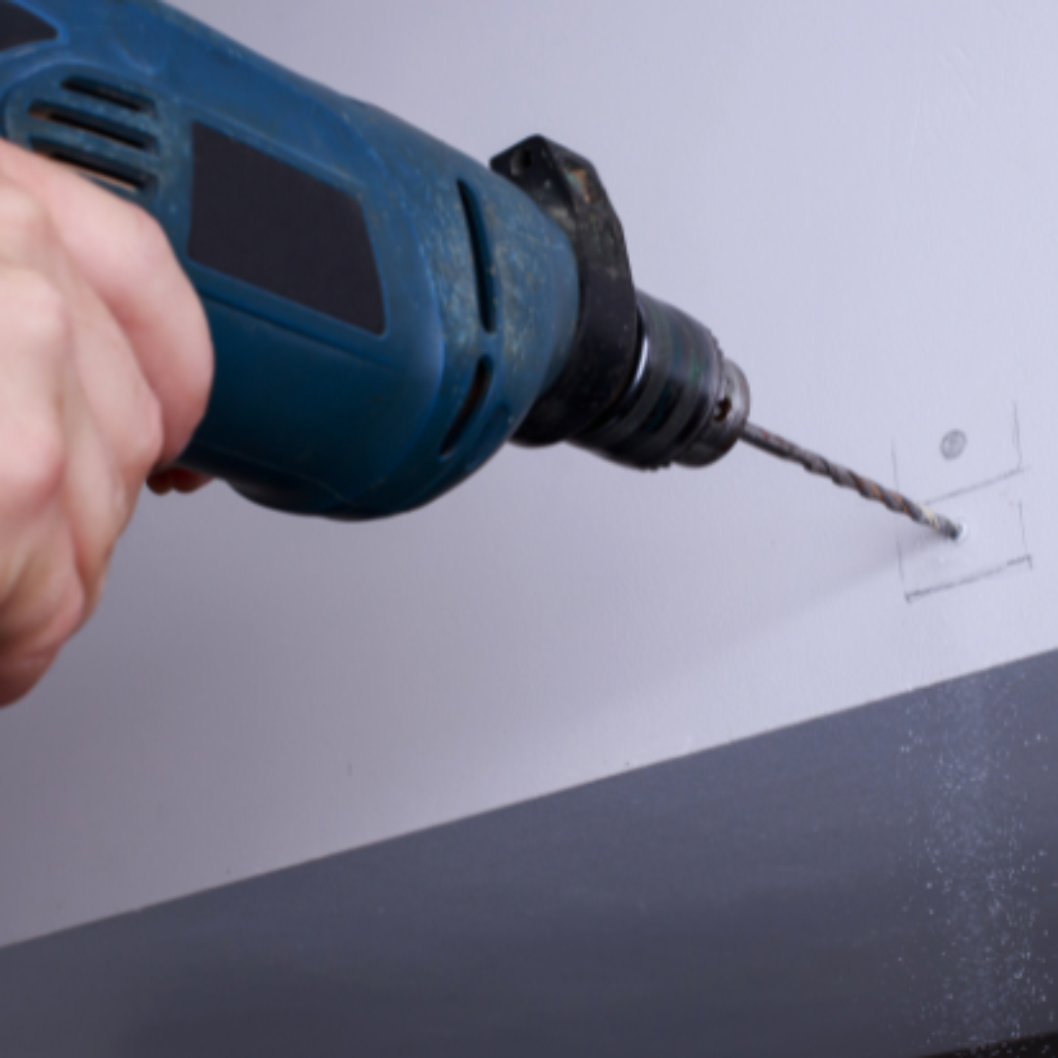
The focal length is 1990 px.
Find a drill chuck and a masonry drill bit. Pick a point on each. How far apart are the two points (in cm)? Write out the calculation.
Drill chuck: at (674, 396), depth ≈ 52.8 cm
Masonry drill bit: at (851, 481), depth ≈ 60.1 cm
Difference across the image ≈ 5.7 cm
Depth difference = 60.1 - 52.8 = 7.3 cm
Total distance = sqrt(difference across the image^2 + depth difference^2) = sqrt(5.7^2 + 7.3^2) = 9.3 cm
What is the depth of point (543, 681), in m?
0.696
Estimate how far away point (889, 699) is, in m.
0.610
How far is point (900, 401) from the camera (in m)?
0.635
